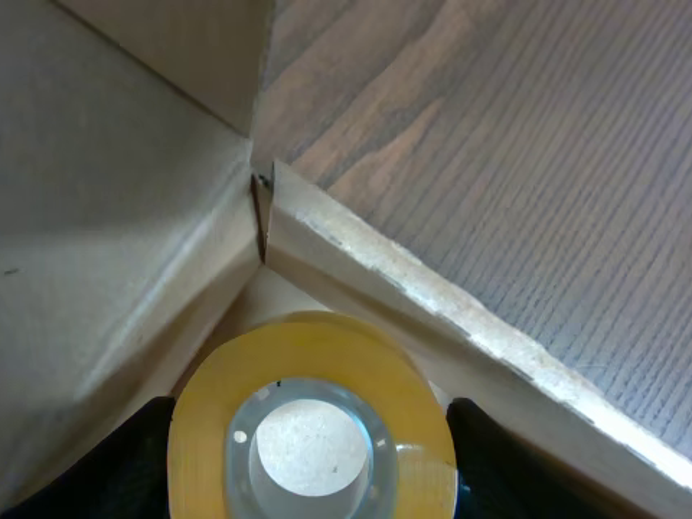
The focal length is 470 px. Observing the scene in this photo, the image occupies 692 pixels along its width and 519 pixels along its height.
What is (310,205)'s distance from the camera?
0.198ft

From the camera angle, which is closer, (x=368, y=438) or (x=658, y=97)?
(x=368, y=438)

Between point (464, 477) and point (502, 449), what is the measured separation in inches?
0.44

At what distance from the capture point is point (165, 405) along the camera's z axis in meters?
0.087

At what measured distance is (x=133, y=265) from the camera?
0.180 feet

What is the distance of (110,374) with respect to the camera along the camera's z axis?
0.192 ft

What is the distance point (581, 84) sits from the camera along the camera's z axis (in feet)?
0.608

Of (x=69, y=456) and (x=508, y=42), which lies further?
(x=508, y=42)

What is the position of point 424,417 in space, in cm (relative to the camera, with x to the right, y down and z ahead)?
(1.3, 2.7, 8.2)

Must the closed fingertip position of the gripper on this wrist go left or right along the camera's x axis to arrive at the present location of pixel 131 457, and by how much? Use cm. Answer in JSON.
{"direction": "left", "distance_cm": 2.5}

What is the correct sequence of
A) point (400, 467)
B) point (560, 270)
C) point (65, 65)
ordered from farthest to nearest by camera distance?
1. point (560, 270)
2. point (400, 467)
3. point (65, 65)

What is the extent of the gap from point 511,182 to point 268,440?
0.439 feet

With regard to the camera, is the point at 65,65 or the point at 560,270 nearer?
the point at 65,65

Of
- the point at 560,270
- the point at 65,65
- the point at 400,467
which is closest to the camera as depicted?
the point at 65,65

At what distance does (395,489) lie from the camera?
80 millimetres

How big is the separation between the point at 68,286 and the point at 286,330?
3.9 cm

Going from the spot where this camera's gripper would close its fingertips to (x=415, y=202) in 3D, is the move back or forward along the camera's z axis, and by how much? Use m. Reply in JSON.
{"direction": "forward", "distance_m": 0.074}

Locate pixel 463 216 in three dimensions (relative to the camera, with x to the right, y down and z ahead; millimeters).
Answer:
(42, -15, 172)

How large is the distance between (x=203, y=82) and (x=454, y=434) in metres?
0.072

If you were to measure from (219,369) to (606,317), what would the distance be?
5.95 inches

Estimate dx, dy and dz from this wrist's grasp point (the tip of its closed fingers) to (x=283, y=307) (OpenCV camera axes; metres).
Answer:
(-0.012, -0.018, 0.060)

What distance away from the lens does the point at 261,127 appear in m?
0.162

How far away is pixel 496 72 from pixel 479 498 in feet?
0.502

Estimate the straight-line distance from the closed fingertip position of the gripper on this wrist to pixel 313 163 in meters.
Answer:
0.096

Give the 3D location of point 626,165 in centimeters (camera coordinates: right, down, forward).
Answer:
(10.6, -3.6, 18.5)

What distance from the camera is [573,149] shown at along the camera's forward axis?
0.182 meters

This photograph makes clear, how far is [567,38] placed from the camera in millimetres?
186
